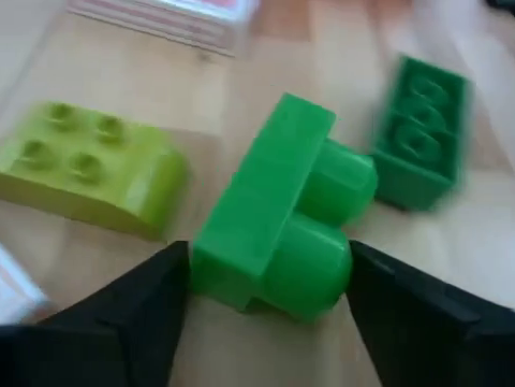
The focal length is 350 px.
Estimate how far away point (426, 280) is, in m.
0.08
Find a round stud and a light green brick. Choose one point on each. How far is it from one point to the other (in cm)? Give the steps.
Round stud: at (338, 253), depth: about 8.9 cm
Light green brick: at (86, 171), depth: about 10.1 cm
Offset across the image: about 7.3 cm
Depth offset = 10.1 - 8.9 = 1.2 cm
Distance = sqrt(offset across the image^2 + depth offset^2) = sqrt(7.3^2 + 1.2^2) = 7.4 cm
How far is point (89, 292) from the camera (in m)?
0.10
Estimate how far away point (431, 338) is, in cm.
6.5
